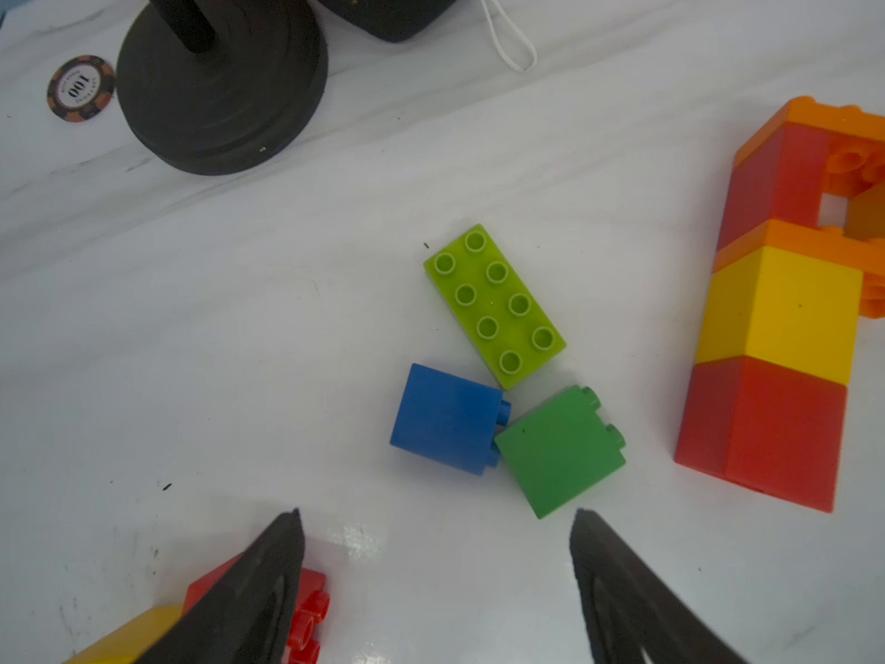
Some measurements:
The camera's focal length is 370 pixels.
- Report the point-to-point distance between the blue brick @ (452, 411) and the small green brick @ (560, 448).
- 1.7 in
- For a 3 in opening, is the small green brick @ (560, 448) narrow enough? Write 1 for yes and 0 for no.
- 1
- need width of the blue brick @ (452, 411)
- 1.5 in
